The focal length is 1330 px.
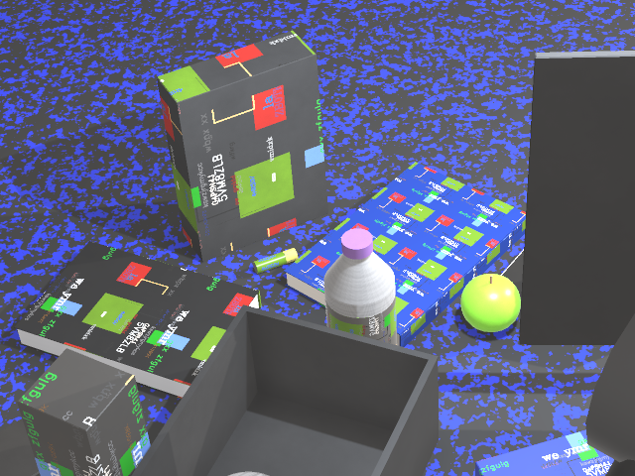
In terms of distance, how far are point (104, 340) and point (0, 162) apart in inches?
15.60

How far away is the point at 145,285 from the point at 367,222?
0.863 feet

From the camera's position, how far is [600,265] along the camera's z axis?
1.220 metres

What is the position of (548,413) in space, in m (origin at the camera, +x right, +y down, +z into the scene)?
(0.229, 0.174, 1.322)

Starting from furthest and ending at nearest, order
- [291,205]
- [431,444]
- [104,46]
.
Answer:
1. [104,46]
2. [291,205]
3. [431,444]

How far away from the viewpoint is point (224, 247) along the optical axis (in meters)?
1.521

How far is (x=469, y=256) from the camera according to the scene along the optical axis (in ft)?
4.805

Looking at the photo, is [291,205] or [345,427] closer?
[345,427]

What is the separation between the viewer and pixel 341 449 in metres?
1.299

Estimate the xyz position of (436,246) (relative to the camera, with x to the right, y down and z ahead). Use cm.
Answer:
(13.2, 0.9, 148.0)

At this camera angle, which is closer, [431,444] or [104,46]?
[431,444]

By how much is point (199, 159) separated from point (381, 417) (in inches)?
13.58

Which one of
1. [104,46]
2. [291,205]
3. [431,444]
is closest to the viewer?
[431,444]

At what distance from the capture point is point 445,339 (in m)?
1.405

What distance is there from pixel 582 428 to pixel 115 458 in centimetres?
46.6

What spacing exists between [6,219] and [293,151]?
37.4 cm

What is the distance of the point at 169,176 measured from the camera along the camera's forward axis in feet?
5.387

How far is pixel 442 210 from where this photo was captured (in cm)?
152.5

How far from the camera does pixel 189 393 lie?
47.59 inches

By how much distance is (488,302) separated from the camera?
4.498 ft

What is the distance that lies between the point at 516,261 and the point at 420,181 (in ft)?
0.533

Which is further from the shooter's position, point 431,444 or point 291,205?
point 291,205

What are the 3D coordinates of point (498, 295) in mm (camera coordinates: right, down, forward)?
(186, 59, 1373)
